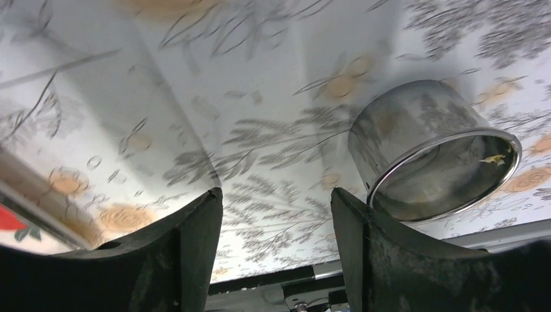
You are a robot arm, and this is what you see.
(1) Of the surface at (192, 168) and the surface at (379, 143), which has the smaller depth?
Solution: the surface at (379, 143)
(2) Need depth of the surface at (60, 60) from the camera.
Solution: 0.094 m
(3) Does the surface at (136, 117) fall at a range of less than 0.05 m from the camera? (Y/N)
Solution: N
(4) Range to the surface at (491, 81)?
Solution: 0.124 m
